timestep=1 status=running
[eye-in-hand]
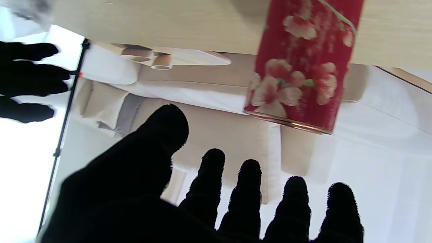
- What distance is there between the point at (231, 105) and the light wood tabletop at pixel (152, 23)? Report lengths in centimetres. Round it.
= 29
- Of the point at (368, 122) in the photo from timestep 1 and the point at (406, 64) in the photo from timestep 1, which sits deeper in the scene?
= point at (368, 122) in the photo from timestep 1
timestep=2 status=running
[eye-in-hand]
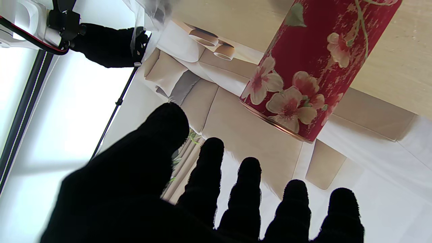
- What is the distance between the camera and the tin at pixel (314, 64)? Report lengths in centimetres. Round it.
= 17
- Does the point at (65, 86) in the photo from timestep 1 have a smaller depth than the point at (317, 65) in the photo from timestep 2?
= No.
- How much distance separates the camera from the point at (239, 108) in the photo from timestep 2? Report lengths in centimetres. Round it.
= 72
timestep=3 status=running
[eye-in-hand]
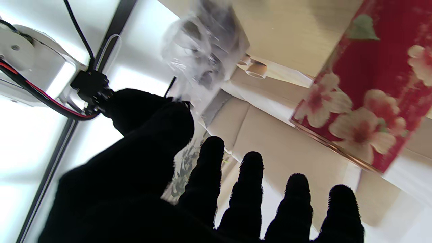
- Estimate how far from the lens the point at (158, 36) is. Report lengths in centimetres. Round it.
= 103
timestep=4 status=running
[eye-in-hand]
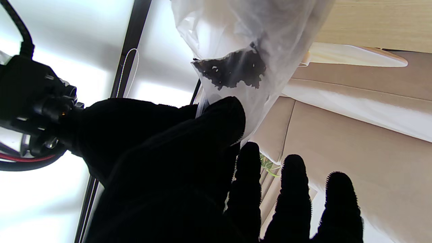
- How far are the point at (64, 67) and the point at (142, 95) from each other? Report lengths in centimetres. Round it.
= 34
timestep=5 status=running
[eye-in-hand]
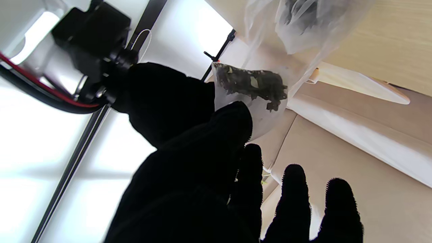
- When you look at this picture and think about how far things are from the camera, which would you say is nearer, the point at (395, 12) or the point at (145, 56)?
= point at (395, 12)
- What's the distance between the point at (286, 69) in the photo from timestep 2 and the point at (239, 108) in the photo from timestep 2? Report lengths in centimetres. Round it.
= 54
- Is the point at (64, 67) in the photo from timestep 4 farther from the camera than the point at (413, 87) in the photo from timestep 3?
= Yes.
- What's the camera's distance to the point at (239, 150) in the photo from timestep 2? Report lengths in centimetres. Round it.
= 67
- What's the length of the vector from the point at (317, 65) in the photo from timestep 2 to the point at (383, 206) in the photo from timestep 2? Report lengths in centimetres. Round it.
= 52
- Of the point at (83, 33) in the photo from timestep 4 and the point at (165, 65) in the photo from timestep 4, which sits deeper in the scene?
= point at (165, 65) in the photo from timestep 4
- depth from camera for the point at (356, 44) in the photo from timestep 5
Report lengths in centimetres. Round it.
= 36
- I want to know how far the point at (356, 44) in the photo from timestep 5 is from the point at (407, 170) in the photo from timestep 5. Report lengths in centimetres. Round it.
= 30
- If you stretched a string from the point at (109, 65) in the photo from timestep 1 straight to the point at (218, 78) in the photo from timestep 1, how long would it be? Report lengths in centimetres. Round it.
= 53
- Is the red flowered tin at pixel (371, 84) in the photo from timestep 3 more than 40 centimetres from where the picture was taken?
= No.
